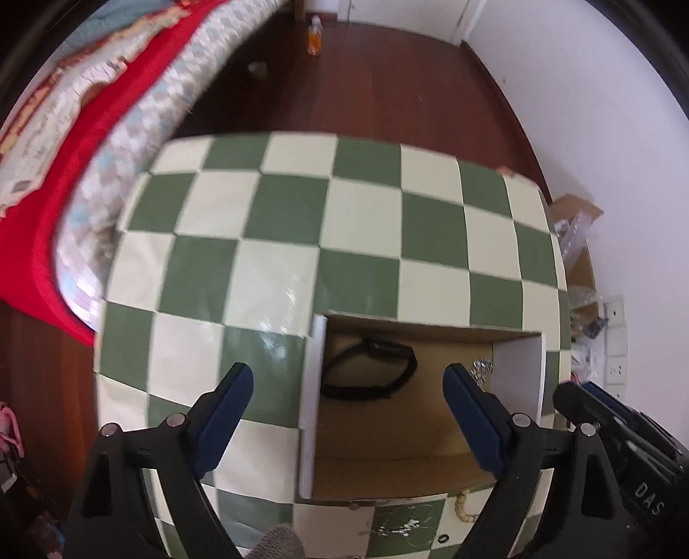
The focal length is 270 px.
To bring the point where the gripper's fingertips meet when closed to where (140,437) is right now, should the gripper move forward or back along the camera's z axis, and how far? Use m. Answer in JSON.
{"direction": "back", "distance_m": 0.078}

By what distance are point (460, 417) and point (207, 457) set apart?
0.09 m

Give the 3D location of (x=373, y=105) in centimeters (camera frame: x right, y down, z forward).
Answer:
(11.2, -76.7, 88.9)

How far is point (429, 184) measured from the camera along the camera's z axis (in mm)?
271

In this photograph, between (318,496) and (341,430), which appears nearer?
(318,496)

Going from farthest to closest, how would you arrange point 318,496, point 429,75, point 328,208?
point 429,75 → point 328,208 → point 318,496

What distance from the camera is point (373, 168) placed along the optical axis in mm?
267

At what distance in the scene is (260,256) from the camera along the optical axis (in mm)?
231

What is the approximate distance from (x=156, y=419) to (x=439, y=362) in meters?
0.28

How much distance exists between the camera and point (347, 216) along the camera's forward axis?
0.25 m

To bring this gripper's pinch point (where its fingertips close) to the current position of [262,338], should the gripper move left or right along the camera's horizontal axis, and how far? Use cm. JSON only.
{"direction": "left", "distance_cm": 7.1}

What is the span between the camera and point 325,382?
20.9 centimetres

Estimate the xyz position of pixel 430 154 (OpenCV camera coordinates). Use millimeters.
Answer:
(104, -170, 284)

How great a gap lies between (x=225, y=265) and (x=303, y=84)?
43.53 inches

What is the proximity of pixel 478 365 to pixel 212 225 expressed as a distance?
0.30 m

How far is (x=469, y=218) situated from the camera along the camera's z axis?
0.880ft

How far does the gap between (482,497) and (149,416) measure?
0.36 m

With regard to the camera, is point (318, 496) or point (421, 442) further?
point (421, 442)

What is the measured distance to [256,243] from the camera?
0.23 metres

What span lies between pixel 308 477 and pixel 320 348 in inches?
3.25

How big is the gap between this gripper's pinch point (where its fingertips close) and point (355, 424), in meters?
0.11

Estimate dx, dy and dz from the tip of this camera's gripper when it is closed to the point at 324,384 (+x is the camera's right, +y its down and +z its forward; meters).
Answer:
(-0.017, 0.041, 0.074)

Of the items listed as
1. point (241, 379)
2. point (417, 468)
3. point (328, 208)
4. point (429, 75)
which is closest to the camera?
point (241, 379)

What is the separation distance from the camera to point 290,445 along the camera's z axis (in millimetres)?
197

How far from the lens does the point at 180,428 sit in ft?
0.20

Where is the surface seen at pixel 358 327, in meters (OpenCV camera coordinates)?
(0.009, 0.027, 0.200)

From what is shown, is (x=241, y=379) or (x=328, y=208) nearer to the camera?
(x=241, y=379)
